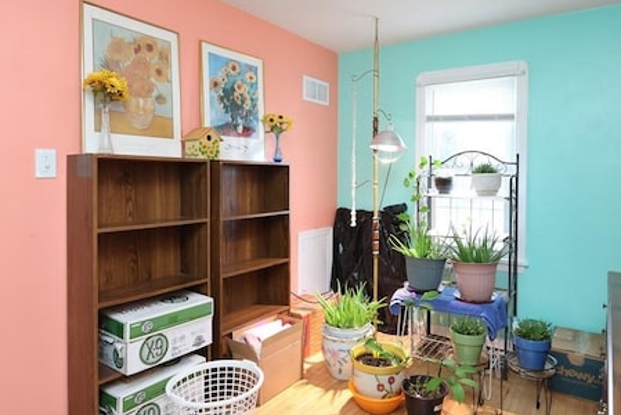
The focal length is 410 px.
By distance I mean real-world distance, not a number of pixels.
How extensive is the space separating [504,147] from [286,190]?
63.6 inches

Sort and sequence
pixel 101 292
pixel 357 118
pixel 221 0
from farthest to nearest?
pixel 357 118, pixel 221 0, pixel 101 292

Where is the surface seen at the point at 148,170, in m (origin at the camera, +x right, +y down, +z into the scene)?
(-0.88, -0.21, 2.37)

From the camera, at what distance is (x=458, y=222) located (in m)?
3.16

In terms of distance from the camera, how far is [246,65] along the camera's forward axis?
2835 mm

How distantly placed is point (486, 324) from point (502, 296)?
1.15ft

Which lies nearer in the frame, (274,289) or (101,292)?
(101,292)

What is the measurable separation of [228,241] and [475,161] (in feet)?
6.12

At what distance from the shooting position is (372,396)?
7.58ft

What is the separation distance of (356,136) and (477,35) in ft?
4.26

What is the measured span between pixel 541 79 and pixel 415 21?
966mm

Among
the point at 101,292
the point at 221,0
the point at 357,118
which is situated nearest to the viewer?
the point at 101,292

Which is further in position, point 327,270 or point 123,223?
point 327,270

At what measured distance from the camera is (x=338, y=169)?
379 cm

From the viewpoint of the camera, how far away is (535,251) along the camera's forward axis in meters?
2.76

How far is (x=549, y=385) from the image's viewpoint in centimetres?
243

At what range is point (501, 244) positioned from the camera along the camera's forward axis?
2.80 metres

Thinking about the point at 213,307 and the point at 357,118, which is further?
the point at 357,118

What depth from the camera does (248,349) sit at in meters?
2.50

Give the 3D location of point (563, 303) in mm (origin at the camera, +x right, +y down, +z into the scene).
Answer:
(1710, 647, 2685)

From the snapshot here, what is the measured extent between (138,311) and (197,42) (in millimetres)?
1553

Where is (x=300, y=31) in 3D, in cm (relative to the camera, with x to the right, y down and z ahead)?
(-7, -136, 312)

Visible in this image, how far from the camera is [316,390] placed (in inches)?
103
